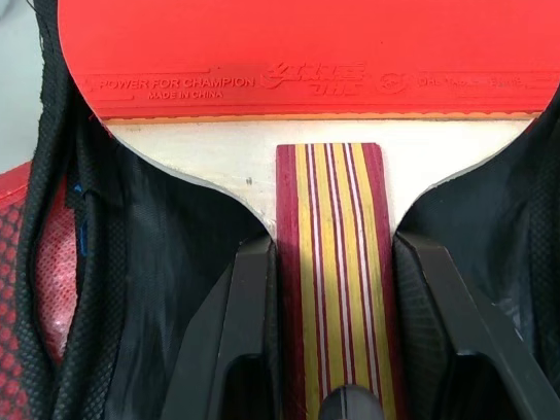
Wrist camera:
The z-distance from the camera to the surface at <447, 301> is 64 mm.
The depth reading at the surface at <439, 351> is 61 mm.
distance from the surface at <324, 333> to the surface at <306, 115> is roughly 54 mm
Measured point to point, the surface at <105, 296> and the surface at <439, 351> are 81 mm apart.
